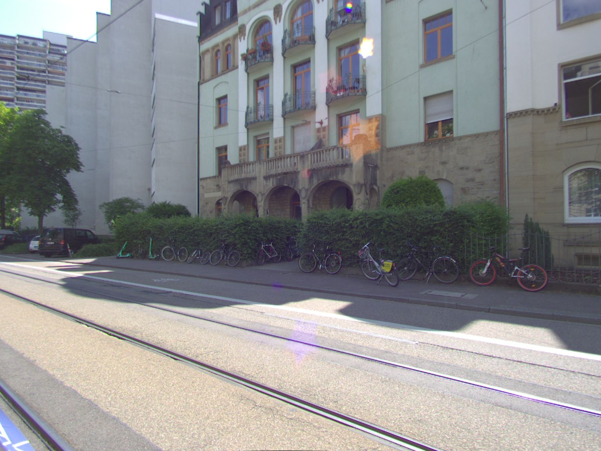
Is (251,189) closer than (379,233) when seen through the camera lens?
No

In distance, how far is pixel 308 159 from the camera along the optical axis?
725 inches

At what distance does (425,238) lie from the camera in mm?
10735

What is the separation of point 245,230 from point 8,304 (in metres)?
8.72

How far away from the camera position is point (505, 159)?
14.9 m

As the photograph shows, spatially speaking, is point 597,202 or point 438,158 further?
point 438,158

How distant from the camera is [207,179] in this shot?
2667cm

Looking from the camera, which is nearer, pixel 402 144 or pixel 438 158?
pixel 438 158

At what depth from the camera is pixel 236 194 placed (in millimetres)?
22021

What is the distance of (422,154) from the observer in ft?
55.5

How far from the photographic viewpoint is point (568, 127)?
1371 centimetres

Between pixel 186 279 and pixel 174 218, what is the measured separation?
1015 centimetres

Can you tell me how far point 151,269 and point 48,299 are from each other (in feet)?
23.8

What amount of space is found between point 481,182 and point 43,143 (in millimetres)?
37034

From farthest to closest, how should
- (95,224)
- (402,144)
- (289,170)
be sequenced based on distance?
(95,224)
(289,170)
(402,144)

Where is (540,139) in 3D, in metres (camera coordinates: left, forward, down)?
(-8.89, 14.21, -3.08)

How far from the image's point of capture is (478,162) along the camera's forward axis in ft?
50.8

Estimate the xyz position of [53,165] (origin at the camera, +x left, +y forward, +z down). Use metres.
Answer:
(20.67, 30.67, -4.89)

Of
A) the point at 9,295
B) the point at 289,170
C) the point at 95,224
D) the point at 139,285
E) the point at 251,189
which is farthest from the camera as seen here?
the point at 95,224

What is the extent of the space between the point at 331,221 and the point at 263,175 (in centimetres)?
850

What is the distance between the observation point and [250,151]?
76.8ft

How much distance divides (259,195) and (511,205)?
1189 cm

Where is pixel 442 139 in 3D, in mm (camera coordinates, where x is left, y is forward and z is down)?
(-6126, 16395, -3623)
